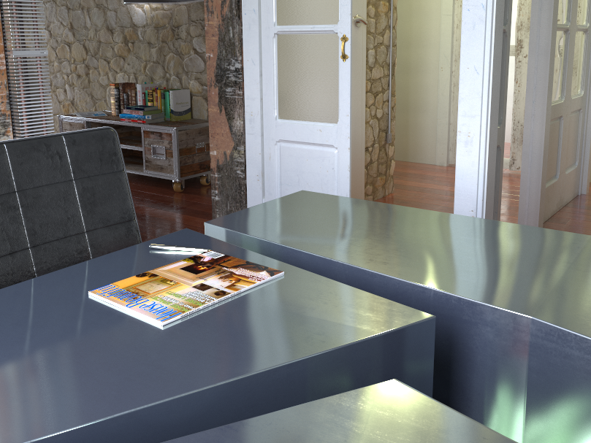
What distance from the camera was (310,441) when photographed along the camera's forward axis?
0.78 m

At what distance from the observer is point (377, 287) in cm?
133

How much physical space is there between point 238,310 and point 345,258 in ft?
1.10

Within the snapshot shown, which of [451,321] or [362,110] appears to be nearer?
[451,321]

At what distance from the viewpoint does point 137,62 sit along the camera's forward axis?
5.48 meters

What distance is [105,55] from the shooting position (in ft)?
18.8

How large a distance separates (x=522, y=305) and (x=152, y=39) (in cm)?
476

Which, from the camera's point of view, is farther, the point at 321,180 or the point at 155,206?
the point at 155,206

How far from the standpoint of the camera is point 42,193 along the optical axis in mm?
1427

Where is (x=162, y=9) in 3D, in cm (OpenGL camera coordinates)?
(-108, 173, -517)

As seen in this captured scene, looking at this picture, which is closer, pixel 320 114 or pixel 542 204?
pixel 320 114

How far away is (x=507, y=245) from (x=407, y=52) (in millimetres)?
4525

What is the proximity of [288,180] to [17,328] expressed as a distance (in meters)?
2.21

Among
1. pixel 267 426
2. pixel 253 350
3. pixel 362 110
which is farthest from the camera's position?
pixel 362 110

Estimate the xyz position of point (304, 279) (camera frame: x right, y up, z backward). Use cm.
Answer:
(2, -11, -128)

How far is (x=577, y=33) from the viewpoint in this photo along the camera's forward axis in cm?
485

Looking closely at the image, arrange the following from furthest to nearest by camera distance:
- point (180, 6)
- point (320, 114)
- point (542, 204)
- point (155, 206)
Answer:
point (180, 6), point (155, 206), point (542, 204), point (320, 114)

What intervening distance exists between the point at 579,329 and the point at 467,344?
0.21 meters

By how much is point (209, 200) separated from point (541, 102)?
91.2 inches

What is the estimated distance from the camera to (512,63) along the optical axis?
670 cm

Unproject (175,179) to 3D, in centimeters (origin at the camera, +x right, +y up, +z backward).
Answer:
(-87, 31, -472)

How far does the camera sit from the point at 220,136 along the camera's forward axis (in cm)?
343

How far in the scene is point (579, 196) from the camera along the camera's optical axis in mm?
4593
